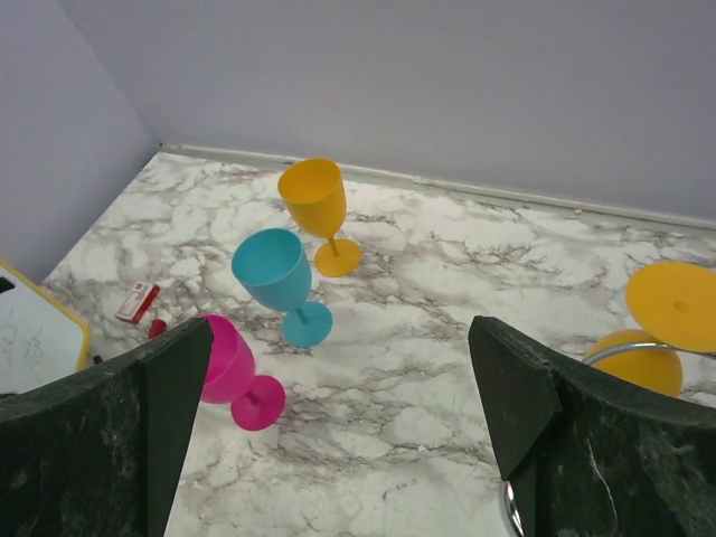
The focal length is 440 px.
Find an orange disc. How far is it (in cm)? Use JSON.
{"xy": [669, 293], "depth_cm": 30.8}
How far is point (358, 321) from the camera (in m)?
0.619
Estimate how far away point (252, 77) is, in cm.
73.3
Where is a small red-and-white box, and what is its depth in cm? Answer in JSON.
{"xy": [142, 293], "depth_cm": 70.6}
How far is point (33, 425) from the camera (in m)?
0.070
